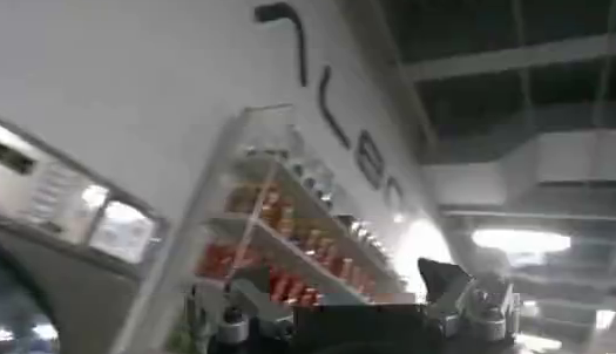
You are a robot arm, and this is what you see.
Q: Is pixel [46, 232] less than 4.8 ft away from where the picture was taken? Yes or no?
A: Yes
Q: From the camera, how far is pixel [526, 120] in feet? Digits only.
A: 15.3
Q: Any idea how far pixel [291, 46] is from pixel [330, 68] in feet? Digits only.
A: 1.7
Q: What distance is pixel [330, 68] from the camera at in feet? Digits only.
A: 10.3
Q: Who's farther from the camera here, pixel [221, 115] or pixel [291, 46]?
A: pixel [291, 46]
Q: quick check: pixel [346, 76] or pixel [322, 212] closer to cam?
A: pixel [322, 212]
